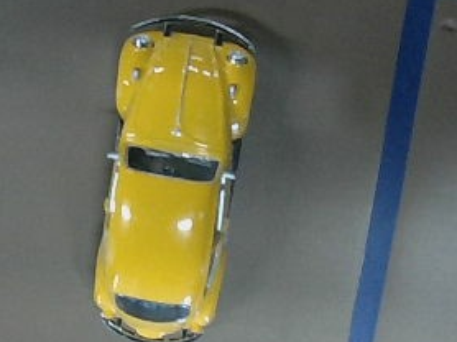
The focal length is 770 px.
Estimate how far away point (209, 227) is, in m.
0.285
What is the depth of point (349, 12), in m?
0.279
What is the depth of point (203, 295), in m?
0.297
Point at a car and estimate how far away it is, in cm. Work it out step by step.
Pixel: (186, 64)
Edge pixels: (111, 171), (232, 186)
Size in the image = sqrt((232 - 111)^2 + (186 - 171)^2) = 122 px
Real size: about 4.5 cm
Depth = focal length * real size / size in the image = 770 * 4.5 / 122 = 28.4 cm
